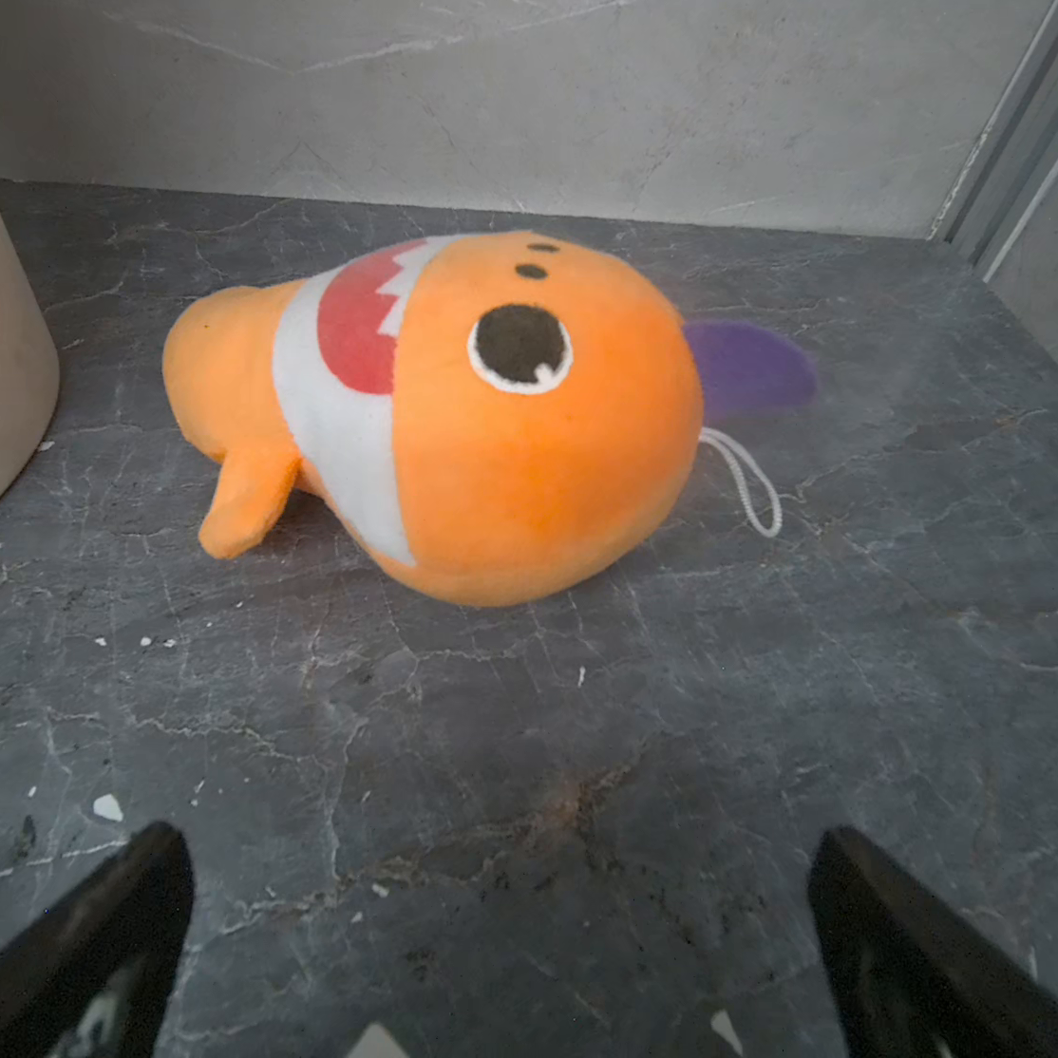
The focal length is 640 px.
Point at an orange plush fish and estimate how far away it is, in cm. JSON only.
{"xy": [471, 383], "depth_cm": 14.7}
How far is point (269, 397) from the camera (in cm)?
18.3
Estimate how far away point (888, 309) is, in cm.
35.1
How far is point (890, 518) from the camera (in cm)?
25.1
